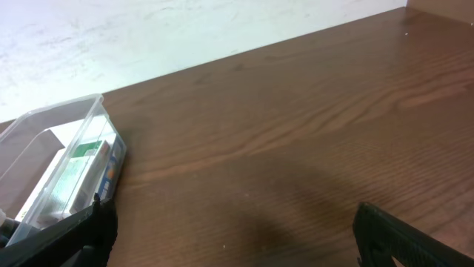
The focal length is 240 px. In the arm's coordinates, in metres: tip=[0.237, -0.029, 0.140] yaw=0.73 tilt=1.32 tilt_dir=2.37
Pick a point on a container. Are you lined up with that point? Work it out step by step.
Container: at (41, 162)
Going straight down, the gripper lands: below the picture
Gap right in the picture ≈ -0.334 m
Gap up in the picture ≈ 0.200 m
Picture right, in the arm's axes = (cos(yaw), sin(yaw)) = (cos(0.73), sin(0.73)) = (0.745, 0.667)
Picture up, in the arm's axes = (-sin(yaw), cos(yaw)) = (-0.667, 0.745)
Move = gap right * picture right + gap up * picture up = -0.334 * (0.745, 0.667) + 0.200 * (-0.667, 0.745) = (-0.382, -0.074) m
Target = tip + move = (0.237, -0.029) + (-0.382, -0.074) = (-0.145, -0.103) m
Length of the move = sqrt((-0.382)^2 + (-0.074)^2) = 0.389 m
Lined up (within 0.02 m)? 0.389 >= 0.02, so no
